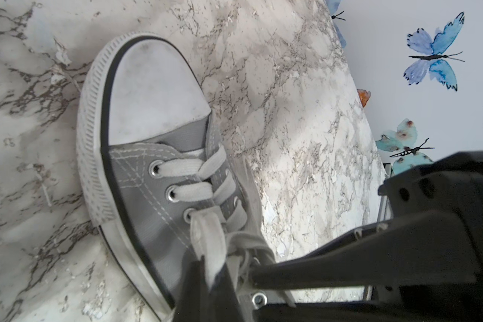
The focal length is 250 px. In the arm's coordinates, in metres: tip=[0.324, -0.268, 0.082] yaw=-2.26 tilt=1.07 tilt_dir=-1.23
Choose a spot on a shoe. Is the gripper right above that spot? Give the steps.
Shoe: at (157, 174)
Going straight down, the gripper lands at: (143, 264)
Error right in the picture ≈ -0.003 m
Error up in the picture ≈ 0.040 m
Picture right, in the arm's axes = (cos(yaw), sin(yaw)) = (cos(-2.26), sin(-2.26)) = (-0.636, -0.772)
Picture up, in the arm's axes = (-sin(yaw), cos(yaw)) = (0.772, -0.636)
Move = error right × picture right + error up × picture up = -0.003 × (-0.636, -0.772) + 0.040 × (0.772, -0.636) = (0.033, -0.023) m
Target = tip + move = (0.324, -0.268) + (0.033, -0.023) = (0.357, -0.291) m
Distance to move = √(0.033² + (-0.023)²) = 0.040 m
Lined up (within 0.02 m)? 0.040 ≥ 0.02, so no
